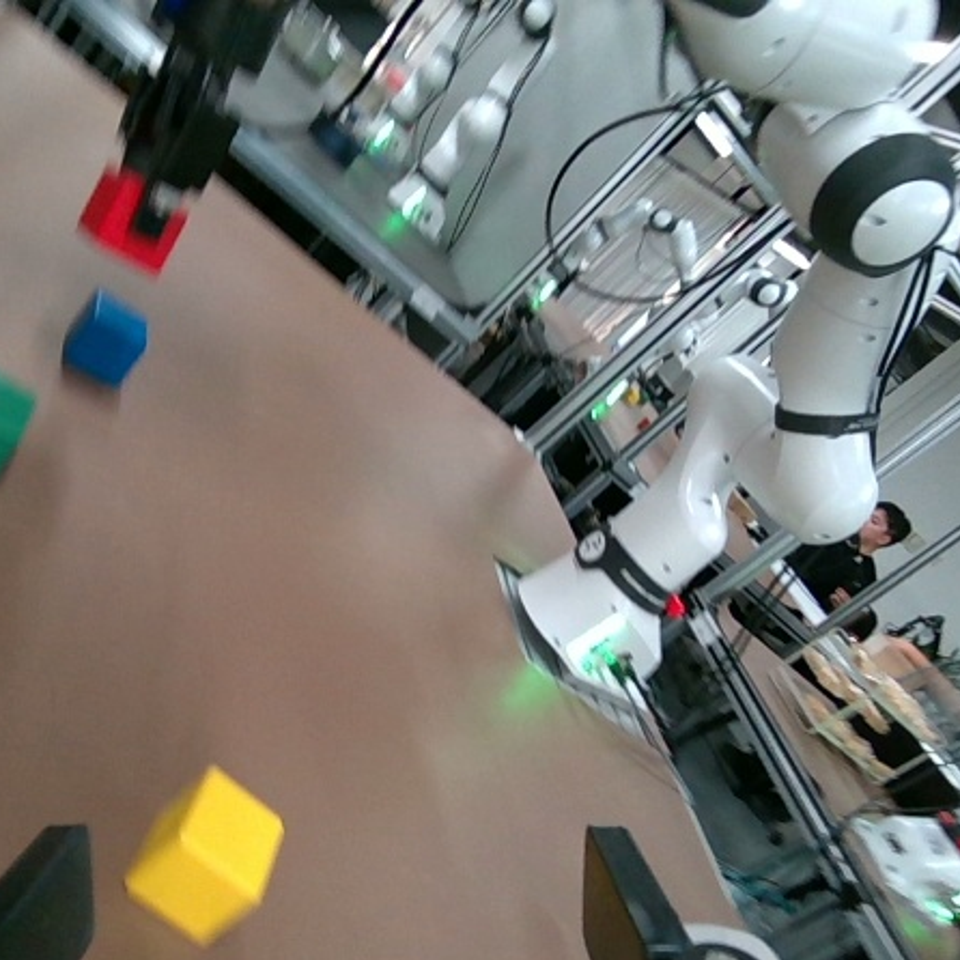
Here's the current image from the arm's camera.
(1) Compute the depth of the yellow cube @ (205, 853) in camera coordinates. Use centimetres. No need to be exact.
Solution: 39 centimetres
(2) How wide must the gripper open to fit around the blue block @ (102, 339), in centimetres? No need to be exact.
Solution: 6 centimetres
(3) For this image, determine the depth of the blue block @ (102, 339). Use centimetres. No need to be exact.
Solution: 68 centimetres
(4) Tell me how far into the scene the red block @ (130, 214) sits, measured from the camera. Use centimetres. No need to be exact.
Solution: 56 centimetres
